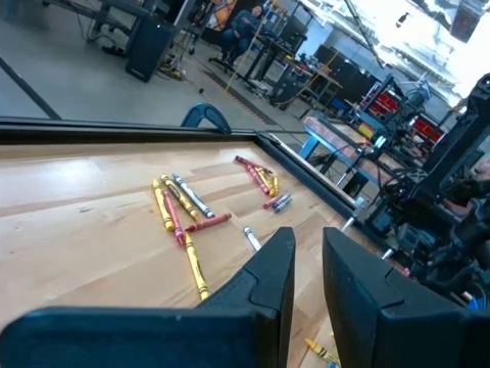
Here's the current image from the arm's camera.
Input: Do you agree or disagree: the gripper isn't to the right of the red paper-wrapped crayon @ (209, 223) in the wrist camera image.
Output: Disagree
Input: Is the yellow crayon @ (166, 216) closer to the image's left edge than to its right edge?
Output: Yes
